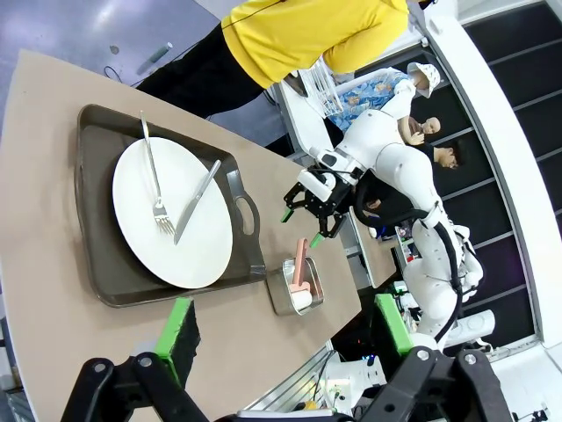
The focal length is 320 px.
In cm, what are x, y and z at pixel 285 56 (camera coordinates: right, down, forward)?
(1.8, -52.6, 96.9)

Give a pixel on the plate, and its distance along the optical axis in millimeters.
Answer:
(140, 210), 430 millimeters

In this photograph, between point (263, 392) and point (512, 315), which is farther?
point (512, 315)

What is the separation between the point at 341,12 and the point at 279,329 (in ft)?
2.949

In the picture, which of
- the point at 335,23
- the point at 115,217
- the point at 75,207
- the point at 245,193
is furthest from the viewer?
the point at 335,23

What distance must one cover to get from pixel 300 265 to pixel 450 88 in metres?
4.533

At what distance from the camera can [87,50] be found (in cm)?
139.6

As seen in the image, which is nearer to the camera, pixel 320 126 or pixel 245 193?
pixel 245 193

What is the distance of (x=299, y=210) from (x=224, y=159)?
0.390m

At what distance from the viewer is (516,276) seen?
3.580m

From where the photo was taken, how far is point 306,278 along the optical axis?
806mm

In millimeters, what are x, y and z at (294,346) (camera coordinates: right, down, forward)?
(33, 300, 689)

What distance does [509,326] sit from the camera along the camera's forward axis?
357.2 cm

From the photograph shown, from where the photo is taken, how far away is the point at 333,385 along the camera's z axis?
1011 mm

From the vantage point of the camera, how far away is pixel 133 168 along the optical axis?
43.5 centimetres

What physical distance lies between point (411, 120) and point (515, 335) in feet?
12.304

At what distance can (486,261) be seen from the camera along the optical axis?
3850mm

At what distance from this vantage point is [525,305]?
346.7 cm
